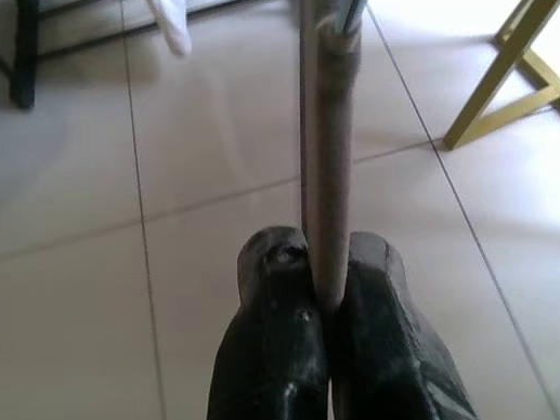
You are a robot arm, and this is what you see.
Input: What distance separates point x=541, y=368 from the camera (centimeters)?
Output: 61.7
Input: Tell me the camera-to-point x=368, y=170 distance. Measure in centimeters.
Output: 77.0
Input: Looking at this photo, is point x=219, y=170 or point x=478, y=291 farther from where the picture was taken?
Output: point x=219, y=170
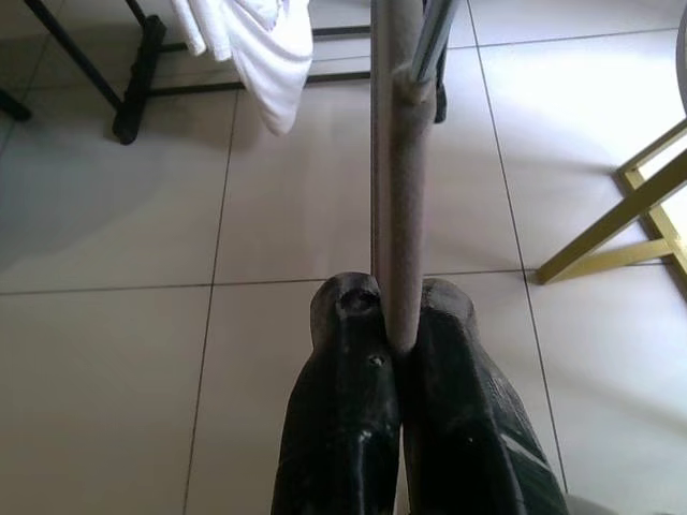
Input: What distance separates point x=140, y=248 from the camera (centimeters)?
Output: 81.9
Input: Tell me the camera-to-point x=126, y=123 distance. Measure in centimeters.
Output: 88.8
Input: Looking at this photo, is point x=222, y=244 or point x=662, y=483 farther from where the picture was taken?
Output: point x=222, y=244
